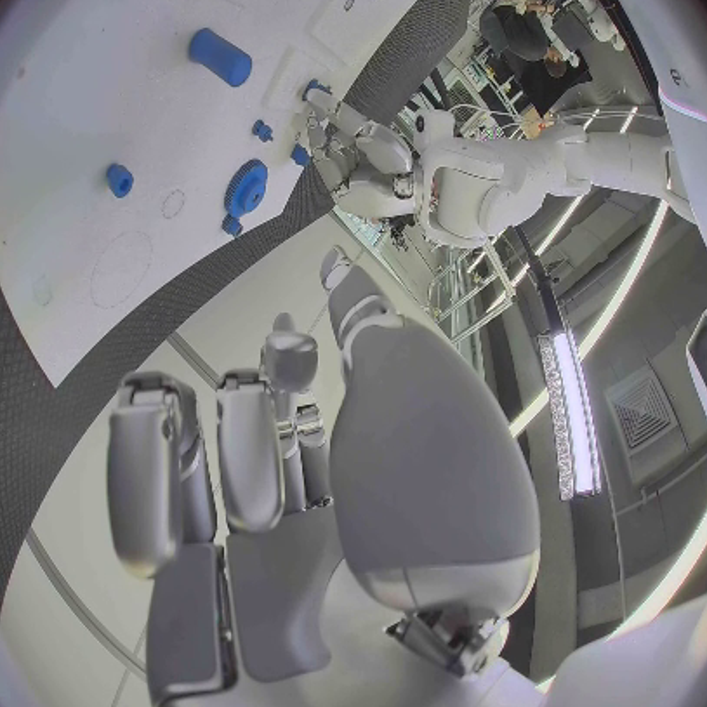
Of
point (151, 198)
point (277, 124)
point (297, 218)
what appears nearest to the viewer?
point (151, 198)

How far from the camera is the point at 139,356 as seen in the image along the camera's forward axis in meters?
0.244

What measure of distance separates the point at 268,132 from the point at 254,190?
6.3cm

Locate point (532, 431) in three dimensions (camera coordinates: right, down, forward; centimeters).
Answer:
(181.2, 60.9, 192.3)

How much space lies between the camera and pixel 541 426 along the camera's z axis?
6.083 feet

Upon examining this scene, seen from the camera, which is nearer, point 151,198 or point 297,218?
point 151,198

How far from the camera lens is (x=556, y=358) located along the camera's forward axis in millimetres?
517

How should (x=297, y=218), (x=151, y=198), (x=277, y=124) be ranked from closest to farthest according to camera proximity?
(x=151, y=198)
(x=277, y=124)
(x=297, y=218)

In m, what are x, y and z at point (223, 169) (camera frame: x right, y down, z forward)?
(-0.129, -0.150, 0.187)

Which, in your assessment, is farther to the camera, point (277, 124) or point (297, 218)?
point (297, 218)

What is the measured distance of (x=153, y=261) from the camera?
0.173 m

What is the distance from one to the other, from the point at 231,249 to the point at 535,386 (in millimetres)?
2722

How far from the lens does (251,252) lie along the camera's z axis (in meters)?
0.424

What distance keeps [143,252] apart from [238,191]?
0.381 feet

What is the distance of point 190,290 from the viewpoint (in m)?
0.290

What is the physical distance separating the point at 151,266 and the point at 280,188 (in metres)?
0.228

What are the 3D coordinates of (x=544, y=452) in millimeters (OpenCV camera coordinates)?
(1831, 730, 1732)

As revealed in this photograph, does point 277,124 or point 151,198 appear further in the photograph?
point 277,124

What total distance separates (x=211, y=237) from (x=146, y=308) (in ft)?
0.346

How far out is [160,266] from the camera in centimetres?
18.9

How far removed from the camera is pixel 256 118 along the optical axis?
174 millimetres

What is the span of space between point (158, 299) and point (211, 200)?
0.116 metres

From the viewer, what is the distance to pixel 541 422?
1.868m
